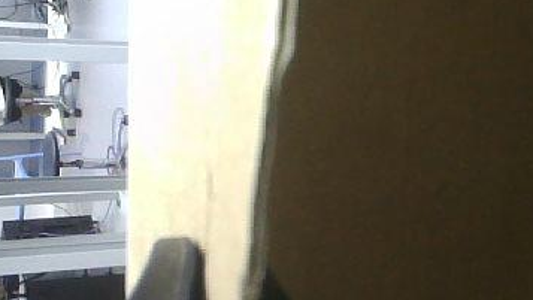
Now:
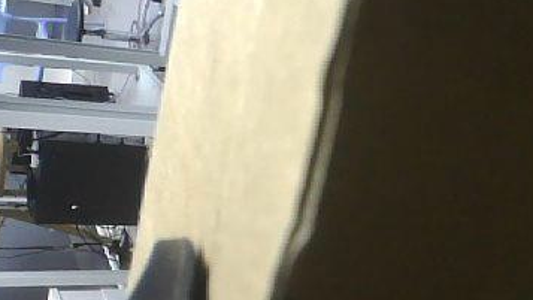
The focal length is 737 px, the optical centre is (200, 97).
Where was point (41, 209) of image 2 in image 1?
out of view
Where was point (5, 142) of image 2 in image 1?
out of view
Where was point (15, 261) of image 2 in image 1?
out of view
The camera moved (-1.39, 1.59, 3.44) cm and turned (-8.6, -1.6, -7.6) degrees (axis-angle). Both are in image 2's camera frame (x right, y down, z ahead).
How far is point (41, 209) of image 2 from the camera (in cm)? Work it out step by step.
In image 1: out of view, so can't triangulate
Depth by eye ≈ 311.4 cm
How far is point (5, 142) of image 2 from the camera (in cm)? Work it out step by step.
In image 1: out of view, so can't triangulate
Depth by eye ≈ 336.3 cm
